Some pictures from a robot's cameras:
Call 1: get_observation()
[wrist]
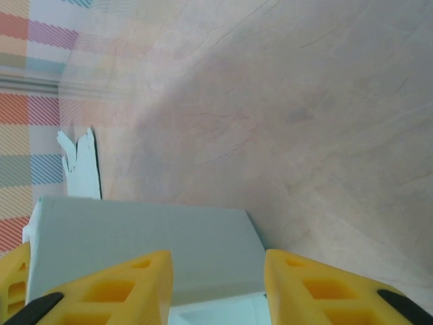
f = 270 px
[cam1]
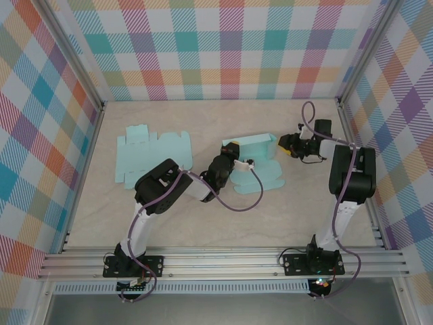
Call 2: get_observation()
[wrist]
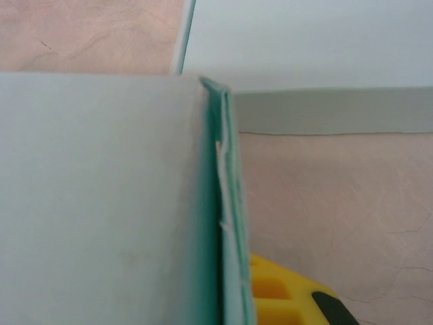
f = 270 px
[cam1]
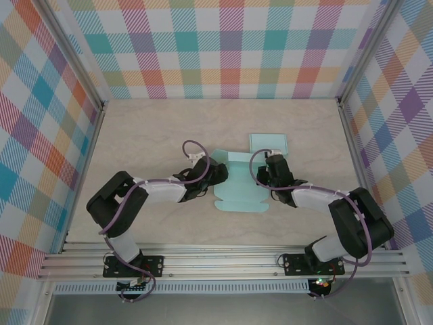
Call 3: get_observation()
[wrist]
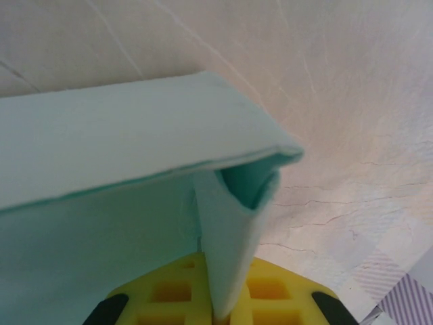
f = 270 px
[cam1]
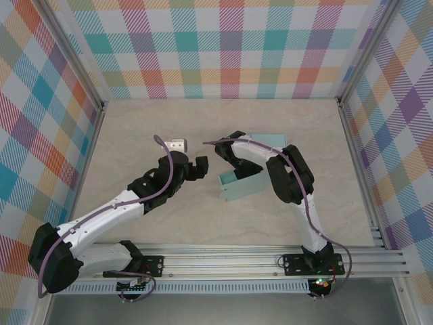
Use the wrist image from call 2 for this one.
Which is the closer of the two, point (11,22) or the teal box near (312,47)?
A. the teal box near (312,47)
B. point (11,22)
A
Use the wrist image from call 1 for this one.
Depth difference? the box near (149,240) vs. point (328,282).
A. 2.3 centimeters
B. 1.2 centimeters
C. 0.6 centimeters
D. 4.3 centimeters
D
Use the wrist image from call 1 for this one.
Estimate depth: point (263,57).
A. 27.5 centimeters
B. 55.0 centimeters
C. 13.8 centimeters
C
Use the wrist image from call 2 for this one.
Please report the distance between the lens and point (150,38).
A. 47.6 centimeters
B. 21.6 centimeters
B
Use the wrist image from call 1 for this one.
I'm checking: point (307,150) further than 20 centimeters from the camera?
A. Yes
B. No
B
